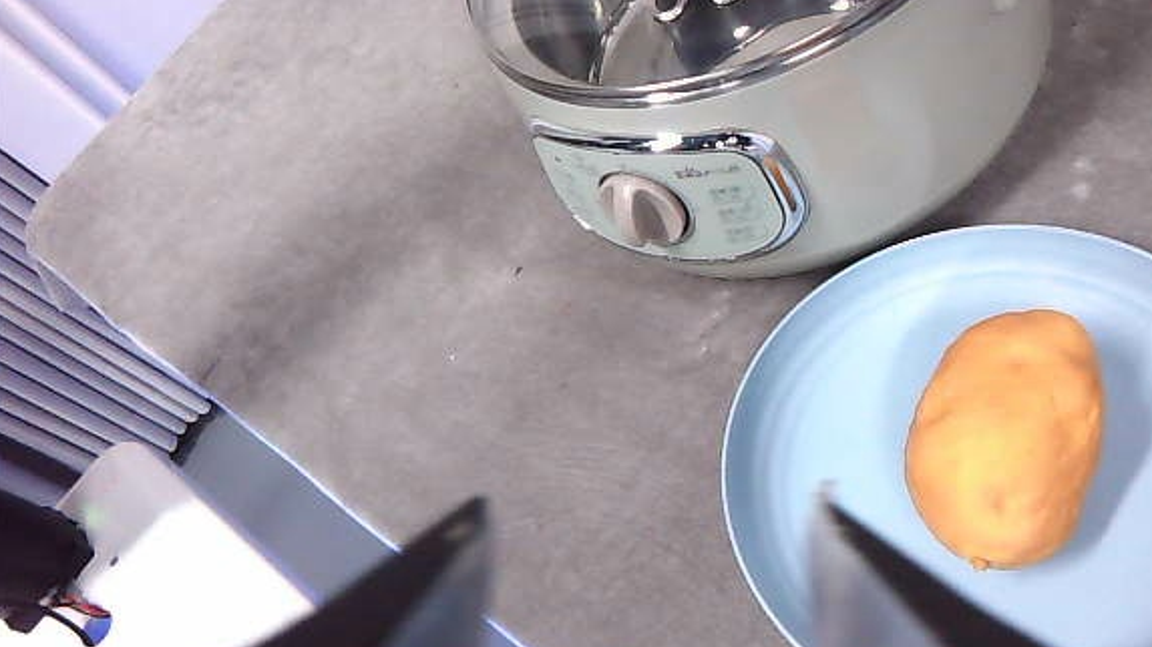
Question: Does the orange-brown oval potato at 1004,439 fall inside the right half of the frame?
a. yes b. no
Answer: a

Question: Suppose the robot wants the orange-brown oval potato at 1004,439 to leave its view as fast as possible. Should it rotate the camera right or left?
a. left b. right
Answer: a

